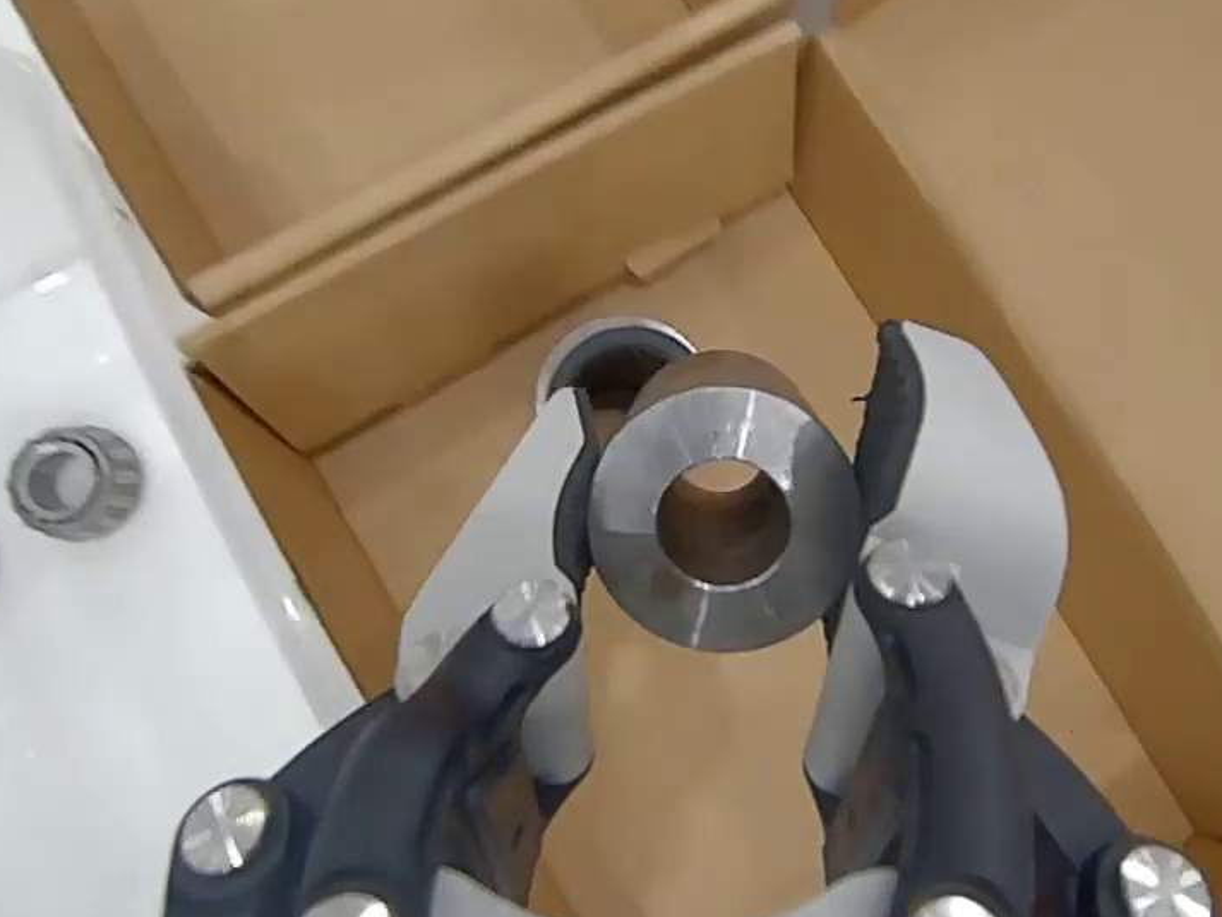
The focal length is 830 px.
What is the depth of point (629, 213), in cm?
27.2
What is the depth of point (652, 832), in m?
0.276
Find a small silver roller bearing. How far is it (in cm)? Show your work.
Position in the image: (72, 482)
Opposite edges: (75, 427), (75, 540)
Size in the image = 540 - 427 = 113 px
True size ≈ 3.7 cm
Distance = focal length × true size / size in the image = 830 × 3.7 / 113 = 27.2 cm
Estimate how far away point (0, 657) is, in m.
0.264
